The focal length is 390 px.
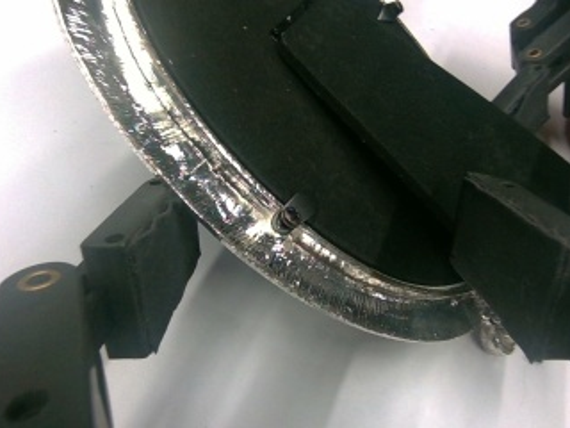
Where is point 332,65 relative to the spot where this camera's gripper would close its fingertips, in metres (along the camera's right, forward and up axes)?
(0.005, 0.005, 0.039)

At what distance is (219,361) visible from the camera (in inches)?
4.29

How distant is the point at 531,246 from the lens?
0.07 m

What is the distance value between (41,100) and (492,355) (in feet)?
0.60

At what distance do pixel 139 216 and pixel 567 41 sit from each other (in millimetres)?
169

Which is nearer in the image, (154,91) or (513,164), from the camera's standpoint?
(154,91)

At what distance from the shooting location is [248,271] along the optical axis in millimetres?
125

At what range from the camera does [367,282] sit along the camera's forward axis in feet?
0.31

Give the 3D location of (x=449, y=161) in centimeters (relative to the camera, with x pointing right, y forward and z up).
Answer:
(5.1, 11.6, 1.6)

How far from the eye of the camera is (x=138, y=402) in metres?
0.10

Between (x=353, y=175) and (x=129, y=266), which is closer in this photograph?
(x=129, y=266)

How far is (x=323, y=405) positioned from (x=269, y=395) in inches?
0.62

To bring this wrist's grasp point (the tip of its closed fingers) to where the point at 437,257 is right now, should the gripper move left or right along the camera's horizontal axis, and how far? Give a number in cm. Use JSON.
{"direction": "right", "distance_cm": 3.3}

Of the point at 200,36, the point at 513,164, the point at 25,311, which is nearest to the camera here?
the point at 25,311

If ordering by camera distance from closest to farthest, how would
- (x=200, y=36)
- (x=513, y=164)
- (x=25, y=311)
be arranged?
(x=25, y=311) < (x=200, y=36) < (x=513, y=164)

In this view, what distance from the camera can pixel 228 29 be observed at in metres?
0.10

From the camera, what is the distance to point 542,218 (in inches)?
2.96

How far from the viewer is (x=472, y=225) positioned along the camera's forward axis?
9.3cm

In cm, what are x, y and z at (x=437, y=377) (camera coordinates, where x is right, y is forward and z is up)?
(4.9, 12.3, -5.3)

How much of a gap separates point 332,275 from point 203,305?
4.5cm

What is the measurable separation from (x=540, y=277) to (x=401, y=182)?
0.04 metres

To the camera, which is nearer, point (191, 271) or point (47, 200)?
point (191, 271)

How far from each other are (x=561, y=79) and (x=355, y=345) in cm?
13.7

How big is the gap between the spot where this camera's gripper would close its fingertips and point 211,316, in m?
0.05

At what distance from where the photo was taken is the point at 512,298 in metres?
0.08

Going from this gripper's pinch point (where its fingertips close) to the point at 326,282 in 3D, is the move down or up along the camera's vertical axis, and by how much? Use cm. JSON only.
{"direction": "down", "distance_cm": 2.1}

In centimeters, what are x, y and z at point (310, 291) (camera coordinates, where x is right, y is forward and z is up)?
(0.6, 8.8, -1.8)
